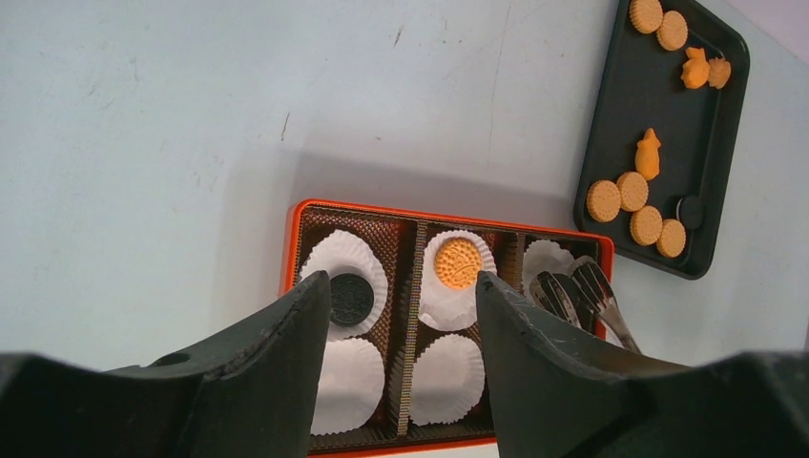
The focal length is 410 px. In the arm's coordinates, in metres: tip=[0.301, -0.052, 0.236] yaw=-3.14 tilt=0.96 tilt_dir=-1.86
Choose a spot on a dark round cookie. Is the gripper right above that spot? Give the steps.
Dark round cookie: pixel (352, 291)
Spot straight below the gripper: (310, 257)
Gap right in the picture ≈ 0.038 m
Gap up in the picture ≈ -0.031 m
Picture right, in the arm's axes = (cos(yaw), sin(yaw)) = (cos(-3.14), sin(-3.14)) = (-1.000, -0.002)
Picture up, in the arm's axes = (-sin(yaw), cos(yaw)) = (0.002, -1.000)
Move = gap right × picture right + gap up × picture up = 0.038 × (-1.000, -0.002) + (-0.031) × (0.002, -1.000) = (-0.038, 0.031) m
New position = tip + move = (0.301, -0.052) + (-0.038, 0.031) = (0.263, -0.021) m
Distance to move = √((-0.038)² + 0.031²) = 0.049 m
Lined up (within 0.02 m)? 0.049 ≥ 0.02, so no
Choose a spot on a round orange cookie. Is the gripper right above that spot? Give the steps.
Round orange cookie: pixel (459, 261)
Spot straight below the gripper: (310, 257)
Gap right in the picture ≈ 0.142 m
Gap up in the picture ≈ -0.007 m
Picture right, in the arm's axes = (cos(yaw), sin(yaw)) = (cos(-3.14), sin(-3.14)) = (-1.000, -0.002)
Picture up, in the arm's axes = (-sin(yaw), cos(yaw)) = (0.002, -1.000)
Move = gap right × picture right + gap up × picture up = 0.142 × (-1.000, -0.002) + (-0.007) × (0.002, -1.000) = (-0.142, 0.007) m
New position = tip + move = (0.301, -0.052) + (-0.142, 0.007) = (0.159, -0.045) m
Distance to move = √((-0.142)² + 0.007²) = 0.142 m
Lined up (within 0.02 m)? 0.142 ≥ 0.02, so no
